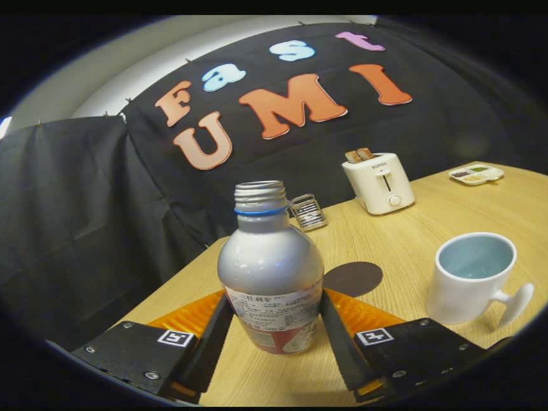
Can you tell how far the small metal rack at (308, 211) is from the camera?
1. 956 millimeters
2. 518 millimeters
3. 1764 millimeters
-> 2
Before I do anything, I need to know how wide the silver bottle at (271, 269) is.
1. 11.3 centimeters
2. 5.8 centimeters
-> 2
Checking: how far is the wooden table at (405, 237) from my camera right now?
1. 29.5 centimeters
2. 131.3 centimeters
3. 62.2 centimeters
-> 1
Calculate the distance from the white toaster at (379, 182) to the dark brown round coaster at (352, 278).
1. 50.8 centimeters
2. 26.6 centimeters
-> 2
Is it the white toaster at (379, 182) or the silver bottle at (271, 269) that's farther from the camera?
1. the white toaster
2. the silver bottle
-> 1
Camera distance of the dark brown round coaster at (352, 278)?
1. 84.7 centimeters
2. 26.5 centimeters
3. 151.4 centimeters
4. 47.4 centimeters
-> 2
